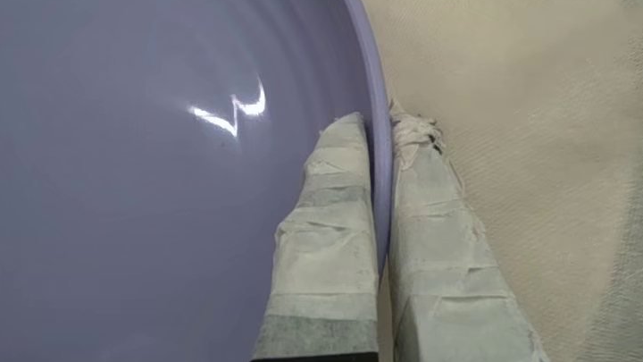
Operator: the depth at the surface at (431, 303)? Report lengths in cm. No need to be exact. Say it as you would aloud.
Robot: Nine centimetres
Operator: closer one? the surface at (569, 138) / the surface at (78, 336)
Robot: The surface at (569, 138)
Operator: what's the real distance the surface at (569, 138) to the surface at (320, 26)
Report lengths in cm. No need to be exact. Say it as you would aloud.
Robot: Seven centimetres
